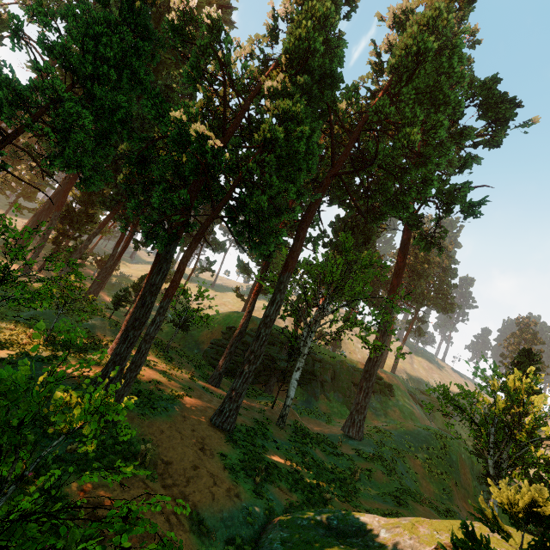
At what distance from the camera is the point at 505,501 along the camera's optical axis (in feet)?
20.9

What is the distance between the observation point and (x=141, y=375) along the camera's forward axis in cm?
1842

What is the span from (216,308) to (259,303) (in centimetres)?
1363

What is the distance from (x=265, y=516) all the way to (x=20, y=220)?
83774 millimetres

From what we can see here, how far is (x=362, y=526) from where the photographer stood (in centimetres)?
976

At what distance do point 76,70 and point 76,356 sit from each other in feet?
55.5

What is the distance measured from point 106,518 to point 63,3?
5942cm

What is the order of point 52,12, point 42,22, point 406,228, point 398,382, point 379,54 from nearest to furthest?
point 42,22 → point 52,12 → point 379,54 → point 406,228 → point 398,382

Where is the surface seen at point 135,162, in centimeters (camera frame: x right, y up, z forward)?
(-948, 761, 1867)

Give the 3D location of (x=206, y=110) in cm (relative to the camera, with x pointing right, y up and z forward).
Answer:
(-625, 1506, 2517)

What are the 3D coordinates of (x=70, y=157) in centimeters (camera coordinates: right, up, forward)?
(-1161, 668, 1565)

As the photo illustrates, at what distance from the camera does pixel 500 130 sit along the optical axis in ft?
84.8

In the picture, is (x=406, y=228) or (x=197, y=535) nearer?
(x=197, y=535)

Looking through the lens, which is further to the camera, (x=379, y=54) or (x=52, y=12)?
(x=379, y=54)

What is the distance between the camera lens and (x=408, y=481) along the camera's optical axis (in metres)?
24.1

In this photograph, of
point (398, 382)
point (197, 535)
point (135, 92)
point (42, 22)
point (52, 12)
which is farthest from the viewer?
point (398, 382)

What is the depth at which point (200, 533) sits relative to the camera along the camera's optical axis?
918 cm

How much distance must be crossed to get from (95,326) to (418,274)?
5352 centimetres

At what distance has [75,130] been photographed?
48.6ft

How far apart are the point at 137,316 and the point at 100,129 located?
38.9 ft

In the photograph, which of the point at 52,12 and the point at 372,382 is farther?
the point at 372,382

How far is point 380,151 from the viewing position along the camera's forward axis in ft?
69.8

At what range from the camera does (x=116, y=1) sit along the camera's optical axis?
3712cm
